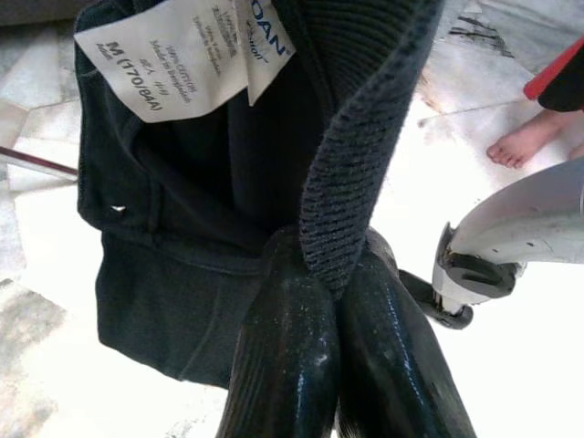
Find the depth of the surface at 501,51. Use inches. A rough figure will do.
42
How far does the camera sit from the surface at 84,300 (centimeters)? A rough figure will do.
71
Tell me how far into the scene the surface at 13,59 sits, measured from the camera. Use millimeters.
928
